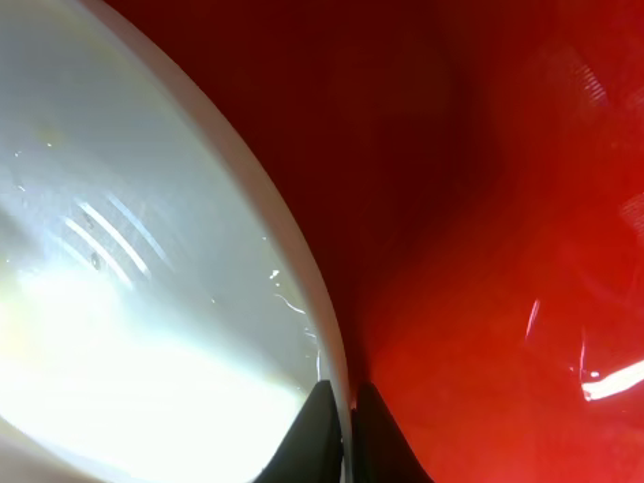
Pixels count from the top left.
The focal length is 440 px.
By my estimate, pixel column 111, row 124 is 9.9 cm from the camera.
Between pixel column 135, row 296 and pixel column 310, row 405, the object deeper in the scene is pixel column 135, row 296.
Measured in 3D, the distance from pixel column 48, row 250 to pixel column 135, row 296 is 2.8 cm.
Pixel column 130, row 277 appears at a camera distance of 11.4 cm.
The estimated depth of pixel column 27, row 137 from the camera is 10.6 cm.
By my estimate, pixel column 48, row 250 is 12.1 cm from the camera.
